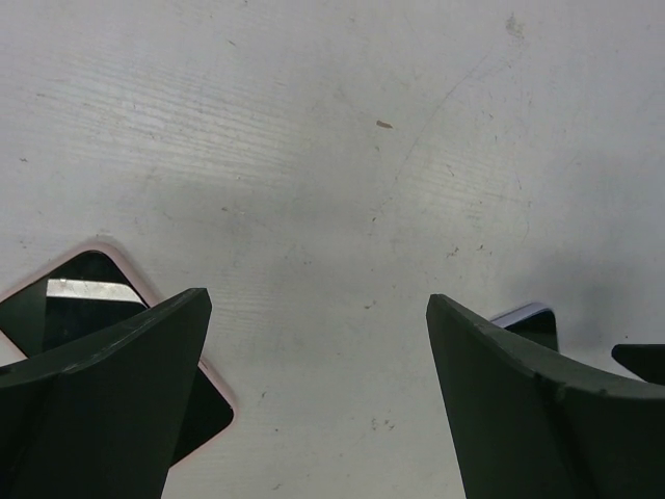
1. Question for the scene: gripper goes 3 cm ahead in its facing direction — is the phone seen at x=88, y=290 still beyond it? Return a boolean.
True
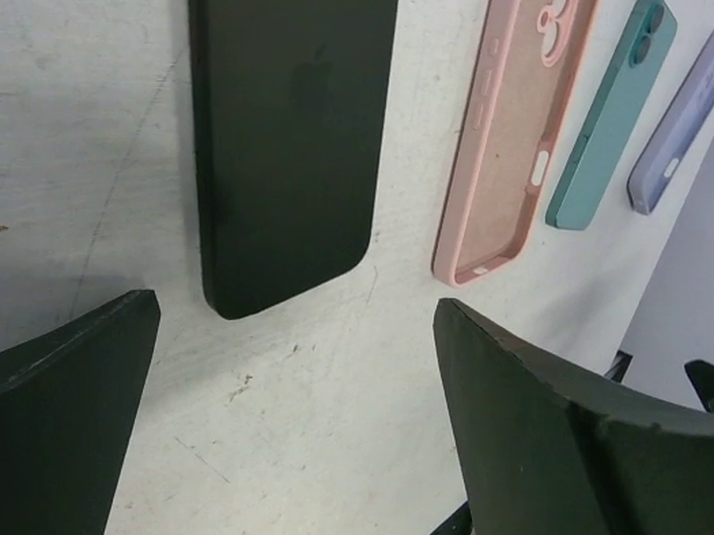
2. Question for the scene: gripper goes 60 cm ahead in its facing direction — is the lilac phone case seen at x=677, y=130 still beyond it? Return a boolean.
False
